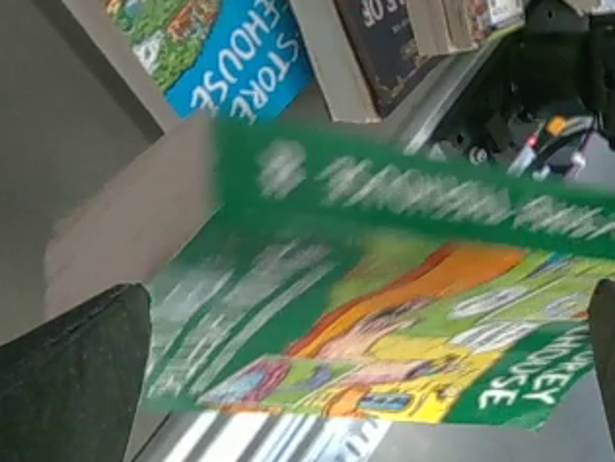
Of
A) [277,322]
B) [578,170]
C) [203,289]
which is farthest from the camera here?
[578,170]

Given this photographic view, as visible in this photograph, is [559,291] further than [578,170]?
No

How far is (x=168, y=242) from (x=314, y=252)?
3.0 centimetres

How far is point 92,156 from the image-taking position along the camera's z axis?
1.203ft

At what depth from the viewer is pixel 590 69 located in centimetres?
49.7

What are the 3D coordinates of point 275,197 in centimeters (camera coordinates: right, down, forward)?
(-0.6, -0.6, 14.6)

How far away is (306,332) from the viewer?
200 mm

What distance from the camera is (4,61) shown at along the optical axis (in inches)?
13.25

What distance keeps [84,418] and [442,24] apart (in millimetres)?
363

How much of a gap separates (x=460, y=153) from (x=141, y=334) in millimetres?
412

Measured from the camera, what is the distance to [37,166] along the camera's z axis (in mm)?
351

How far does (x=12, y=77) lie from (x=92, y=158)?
0.167 feet

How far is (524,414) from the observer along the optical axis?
30.0 centimetres

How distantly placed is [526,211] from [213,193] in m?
0.074

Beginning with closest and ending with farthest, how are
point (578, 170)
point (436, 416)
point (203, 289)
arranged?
point (203, 289) < point (436, 416) < point (578, 170)

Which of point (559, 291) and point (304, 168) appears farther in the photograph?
point (559, 291)

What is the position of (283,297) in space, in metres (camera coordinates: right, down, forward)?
(-0.005, 0.015, 0.179)

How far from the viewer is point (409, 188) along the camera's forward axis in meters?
0.159

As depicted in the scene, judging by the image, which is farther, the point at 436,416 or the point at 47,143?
the point at 47,143

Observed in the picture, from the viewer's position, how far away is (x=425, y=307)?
19.7 centimetres

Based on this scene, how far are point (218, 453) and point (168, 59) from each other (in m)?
0.217

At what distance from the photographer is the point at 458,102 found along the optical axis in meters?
0.522

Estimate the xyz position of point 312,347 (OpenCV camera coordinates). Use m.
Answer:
(0.002, 0.032, 0.211)
